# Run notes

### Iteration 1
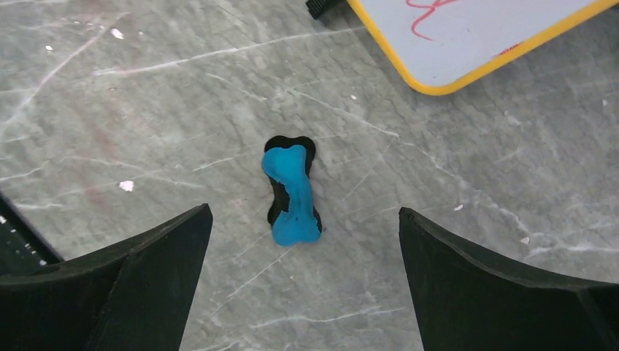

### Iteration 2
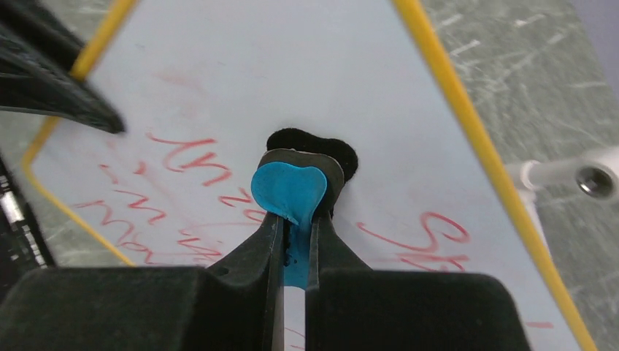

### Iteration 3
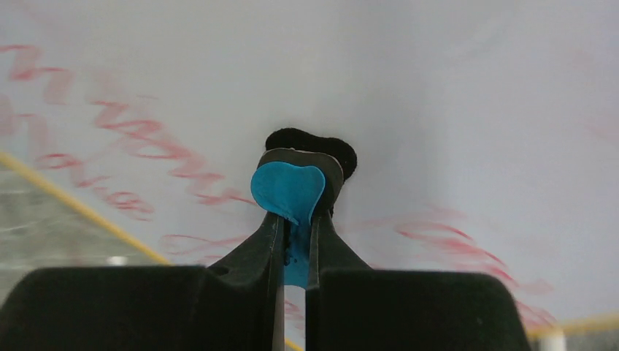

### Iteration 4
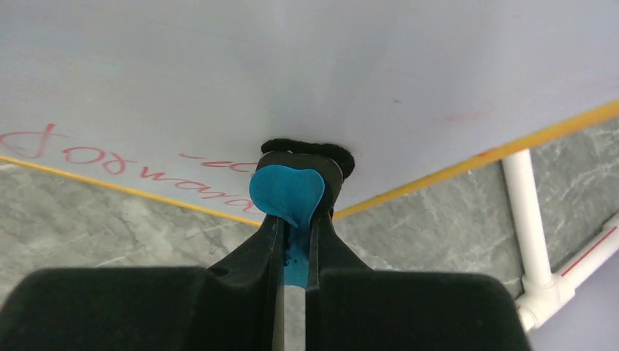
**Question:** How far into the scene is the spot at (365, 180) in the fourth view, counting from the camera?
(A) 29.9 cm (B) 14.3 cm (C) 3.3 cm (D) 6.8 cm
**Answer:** (B)

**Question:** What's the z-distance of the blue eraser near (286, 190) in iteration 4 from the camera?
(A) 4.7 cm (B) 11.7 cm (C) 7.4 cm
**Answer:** (B)

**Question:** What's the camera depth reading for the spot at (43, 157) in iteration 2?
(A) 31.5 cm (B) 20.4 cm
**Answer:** (B)

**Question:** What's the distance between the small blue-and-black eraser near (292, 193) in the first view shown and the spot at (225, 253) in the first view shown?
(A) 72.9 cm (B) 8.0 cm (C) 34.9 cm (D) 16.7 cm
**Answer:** (B)

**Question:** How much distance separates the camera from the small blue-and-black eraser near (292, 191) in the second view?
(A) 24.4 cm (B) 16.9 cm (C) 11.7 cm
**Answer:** (C)

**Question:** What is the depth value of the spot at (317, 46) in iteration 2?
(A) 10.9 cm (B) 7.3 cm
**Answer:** (A)

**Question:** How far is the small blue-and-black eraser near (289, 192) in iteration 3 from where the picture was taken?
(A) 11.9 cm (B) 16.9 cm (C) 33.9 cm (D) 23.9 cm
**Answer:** (A)

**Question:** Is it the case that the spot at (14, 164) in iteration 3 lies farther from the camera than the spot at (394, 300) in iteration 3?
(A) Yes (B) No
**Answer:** (A)

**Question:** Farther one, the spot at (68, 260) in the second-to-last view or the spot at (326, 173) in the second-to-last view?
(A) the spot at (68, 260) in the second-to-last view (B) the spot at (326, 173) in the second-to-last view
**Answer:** (A)

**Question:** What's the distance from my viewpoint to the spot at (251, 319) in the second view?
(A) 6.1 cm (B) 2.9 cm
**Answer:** (A)

